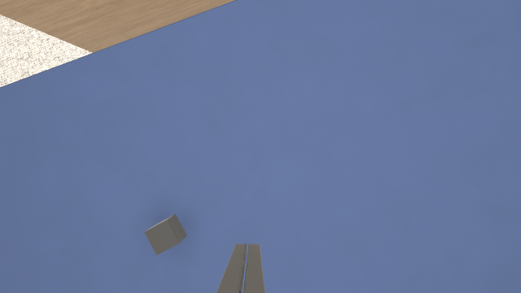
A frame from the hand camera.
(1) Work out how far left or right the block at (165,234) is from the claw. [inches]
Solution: 4.7 in left
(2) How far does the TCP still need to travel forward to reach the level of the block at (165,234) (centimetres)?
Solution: 21.6 cm
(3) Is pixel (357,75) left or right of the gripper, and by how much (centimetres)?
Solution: 11.9 cm right
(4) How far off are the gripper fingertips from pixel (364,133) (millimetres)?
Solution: 301 mm
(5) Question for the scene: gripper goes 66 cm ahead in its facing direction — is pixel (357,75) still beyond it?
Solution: No
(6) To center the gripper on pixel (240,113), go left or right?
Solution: Left
